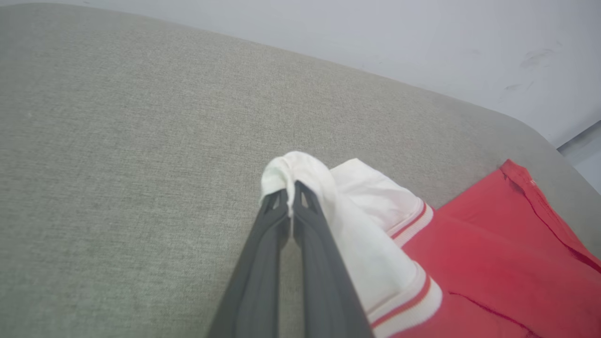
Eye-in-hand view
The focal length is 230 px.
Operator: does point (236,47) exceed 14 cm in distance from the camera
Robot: yes
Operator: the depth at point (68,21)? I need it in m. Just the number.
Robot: 0.28
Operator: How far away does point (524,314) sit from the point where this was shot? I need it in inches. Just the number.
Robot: 7
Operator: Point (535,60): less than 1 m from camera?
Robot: yes
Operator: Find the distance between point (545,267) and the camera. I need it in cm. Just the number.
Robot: 21
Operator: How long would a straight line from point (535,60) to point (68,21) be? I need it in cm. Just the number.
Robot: 102
